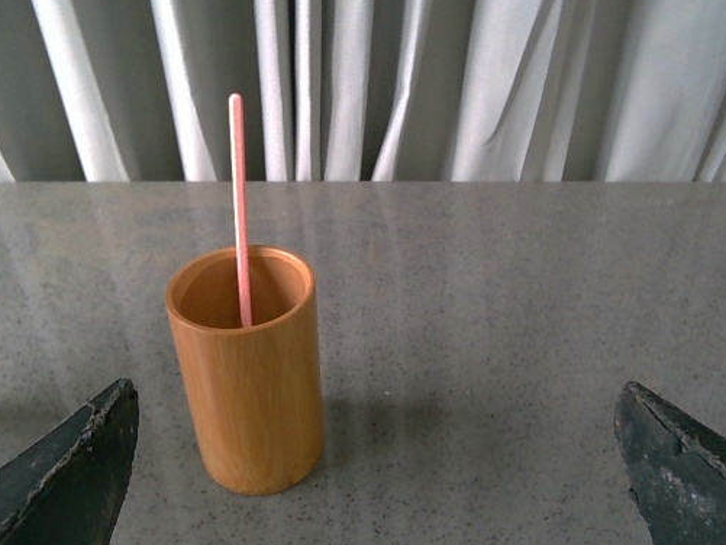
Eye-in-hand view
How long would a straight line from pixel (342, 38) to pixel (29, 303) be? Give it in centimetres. About 40.2 cm
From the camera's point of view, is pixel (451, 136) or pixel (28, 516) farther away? Pixel (451, 136)
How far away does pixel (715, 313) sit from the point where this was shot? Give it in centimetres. About 50.4 cm
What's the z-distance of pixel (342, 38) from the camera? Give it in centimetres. About 60.0 cm
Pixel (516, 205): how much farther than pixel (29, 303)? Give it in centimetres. About 16.0 cm
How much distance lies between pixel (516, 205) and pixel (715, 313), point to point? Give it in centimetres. About 22.8 cm
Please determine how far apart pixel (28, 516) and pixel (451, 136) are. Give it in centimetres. About 67.9 cm
